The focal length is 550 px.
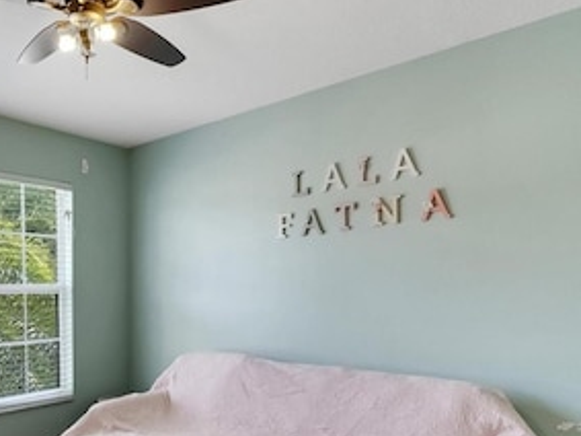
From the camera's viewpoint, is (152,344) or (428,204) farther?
(152,344)

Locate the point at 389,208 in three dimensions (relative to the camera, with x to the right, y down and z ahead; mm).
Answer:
(506, -31, 3269)

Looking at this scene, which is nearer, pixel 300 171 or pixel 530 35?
pixel 530 35

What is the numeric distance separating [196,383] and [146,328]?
1008 millimetres

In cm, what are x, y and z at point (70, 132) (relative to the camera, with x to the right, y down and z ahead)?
(-162, -63, 392)

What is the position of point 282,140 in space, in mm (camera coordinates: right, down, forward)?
(-86, -473, 3669)

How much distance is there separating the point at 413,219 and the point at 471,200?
0.29m

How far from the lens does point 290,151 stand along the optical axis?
3.63 meters

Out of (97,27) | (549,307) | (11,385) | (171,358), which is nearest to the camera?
(97,27)

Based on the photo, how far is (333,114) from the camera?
3.49 m

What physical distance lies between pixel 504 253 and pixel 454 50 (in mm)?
1057

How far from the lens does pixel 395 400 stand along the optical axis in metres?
2.83

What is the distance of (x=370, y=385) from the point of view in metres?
2.94

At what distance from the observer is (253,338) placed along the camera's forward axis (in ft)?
12.0

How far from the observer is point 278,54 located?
299 cm

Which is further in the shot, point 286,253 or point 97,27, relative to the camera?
point 286,253

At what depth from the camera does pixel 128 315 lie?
4.28 meters

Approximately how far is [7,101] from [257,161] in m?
1.64

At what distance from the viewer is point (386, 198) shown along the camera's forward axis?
329 centimetres

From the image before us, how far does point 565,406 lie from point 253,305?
5.82 ft

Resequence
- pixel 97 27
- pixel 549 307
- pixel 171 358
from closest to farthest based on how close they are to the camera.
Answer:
pixel 97 27 → pixel 549 307 → pixel 171 358

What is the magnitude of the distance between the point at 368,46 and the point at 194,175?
5.17 feet

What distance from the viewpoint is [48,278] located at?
372 centimetres
